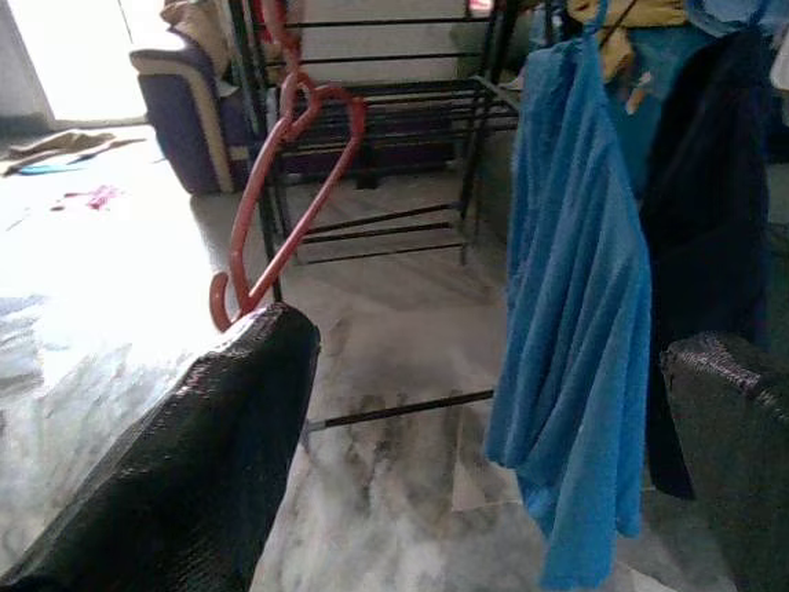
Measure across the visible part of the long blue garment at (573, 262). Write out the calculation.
Physical size ≈ 50.2 cm
Opposite edges: (558, 589), (585, 37)
Size in pixels = sqrt((585 - 558)^2 + (589 - 37)^2) = 553 px
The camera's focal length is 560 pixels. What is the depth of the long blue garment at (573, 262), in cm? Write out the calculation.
Depth = focal length * physical size / size in pixels = 560 * 50.2 / 553 = 50.8 cm
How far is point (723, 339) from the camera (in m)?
0.093
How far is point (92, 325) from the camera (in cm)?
130.8
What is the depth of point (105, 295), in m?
1.405
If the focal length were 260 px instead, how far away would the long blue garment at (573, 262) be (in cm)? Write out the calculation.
Depth = focal length * physical size / size in pixels = 260 * 50.2 / 553 = 23.6 cm
